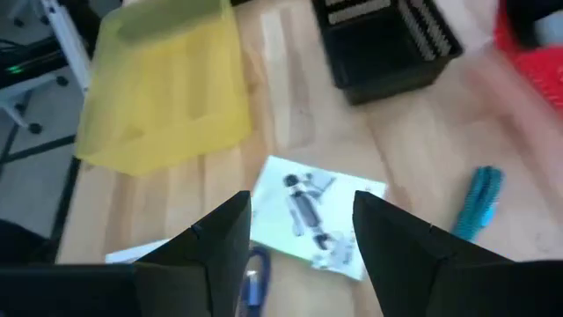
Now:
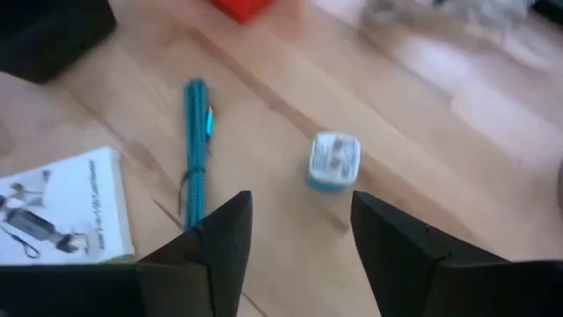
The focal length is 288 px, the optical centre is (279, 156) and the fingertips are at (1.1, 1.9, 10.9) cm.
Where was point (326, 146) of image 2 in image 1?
out of view
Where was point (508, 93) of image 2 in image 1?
out of view
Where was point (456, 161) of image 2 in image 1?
out of view
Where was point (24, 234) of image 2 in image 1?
[299, 214]
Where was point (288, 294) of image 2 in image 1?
out of view
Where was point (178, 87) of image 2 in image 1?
[465, 160]
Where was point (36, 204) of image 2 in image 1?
[314, 196]
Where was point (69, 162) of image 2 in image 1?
[351, 179]
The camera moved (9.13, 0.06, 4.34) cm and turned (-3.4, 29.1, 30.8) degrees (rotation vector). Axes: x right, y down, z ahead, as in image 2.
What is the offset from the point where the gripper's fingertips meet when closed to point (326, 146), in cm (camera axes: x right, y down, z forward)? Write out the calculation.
In image 1: out of view, so can't triangulate
Depth ~ 18.9 cm
Right of the camera = (x - centre x) * depth / focal length = (326 - 279) * 18.9 / 288 = 3.1 cm
Down from the camera = (y - centre y) * depth / focal length = (146 - 156) * 18.9 / 288 = -0.7 cm
From the fingertips = (right, down, depth) - fingertips = (3.1, -0.7, 18.9) - (1.1, 1.9, 10.9) = (2.0, -2.6, 8.0) cm
If I closed now, would that point be between the fingertips? no
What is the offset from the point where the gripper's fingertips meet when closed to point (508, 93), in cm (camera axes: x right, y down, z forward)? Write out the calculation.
In image 1: out of view, so can't triangulate
Depth ~ 26.7 cm
Right of the camera ~ 21.5 cm
Down from the camera ~ -5.9 cm
From the fingertips = (right, down, depth) - fingertips = (21.5, -5.9, 26.7) - (1.1, 1.9, 10.9) = (20.4, -7.8, 15.8) cm
If I closed now, would that point be between the fingertips? no
